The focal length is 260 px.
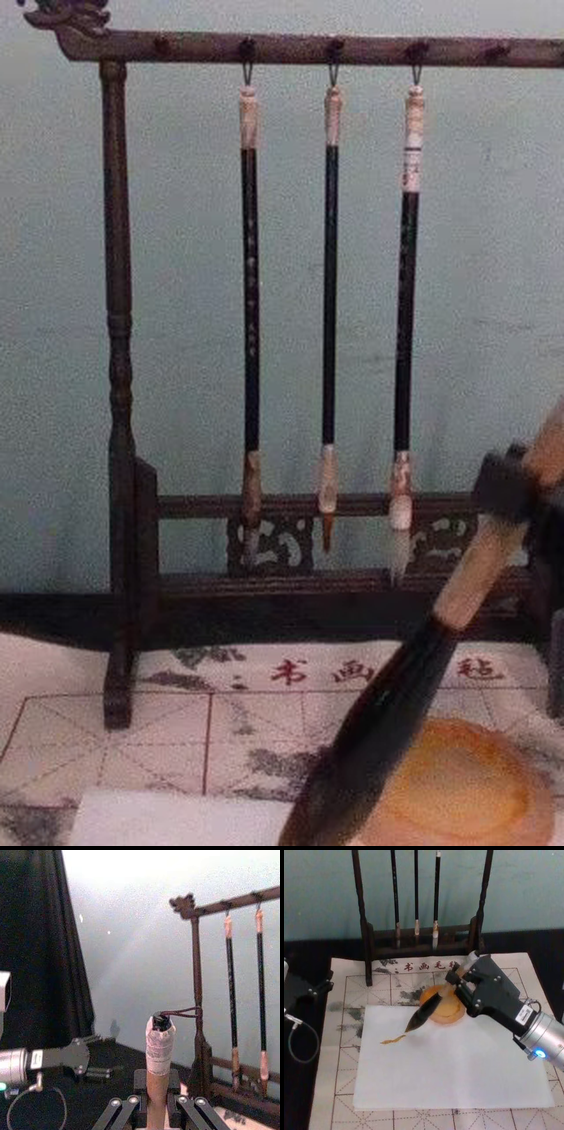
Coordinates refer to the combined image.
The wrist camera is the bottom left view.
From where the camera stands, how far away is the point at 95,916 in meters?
0.88

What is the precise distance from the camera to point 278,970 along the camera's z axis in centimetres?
43.3

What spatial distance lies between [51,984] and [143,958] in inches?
16.92

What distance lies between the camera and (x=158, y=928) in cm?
65.3

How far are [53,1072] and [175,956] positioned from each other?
0.37 meters

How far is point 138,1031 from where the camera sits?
0.80 meters

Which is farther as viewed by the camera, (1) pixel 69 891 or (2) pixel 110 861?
(1) pixel 69 891

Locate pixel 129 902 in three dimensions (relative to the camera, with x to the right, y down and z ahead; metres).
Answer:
(-0.029, -0.242, 0.727)

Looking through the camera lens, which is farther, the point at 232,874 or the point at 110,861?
the point at 110,861

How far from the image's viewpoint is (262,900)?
1.047 ft

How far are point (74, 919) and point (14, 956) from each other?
0.26 metres

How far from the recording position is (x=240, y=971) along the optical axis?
0.49 m

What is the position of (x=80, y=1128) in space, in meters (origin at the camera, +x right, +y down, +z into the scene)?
(-0.106, 0.250, 0.464)

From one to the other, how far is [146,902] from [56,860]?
0.52m

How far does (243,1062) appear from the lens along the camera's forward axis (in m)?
0.52

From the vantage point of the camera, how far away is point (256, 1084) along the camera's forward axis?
35.9 centimetres

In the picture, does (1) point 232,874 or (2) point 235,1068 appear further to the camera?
(1) point 232,874
